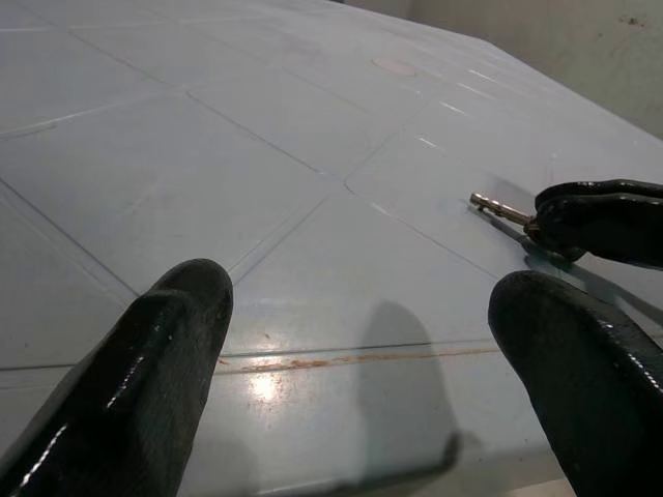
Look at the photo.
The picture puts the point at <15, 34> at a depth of 23.8 cm.
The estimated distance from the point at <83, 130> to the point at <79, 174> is 3.6 cm.
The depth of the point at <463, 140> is 30.3 cm.
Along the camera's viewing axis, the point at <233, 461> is 9.0 cm out.
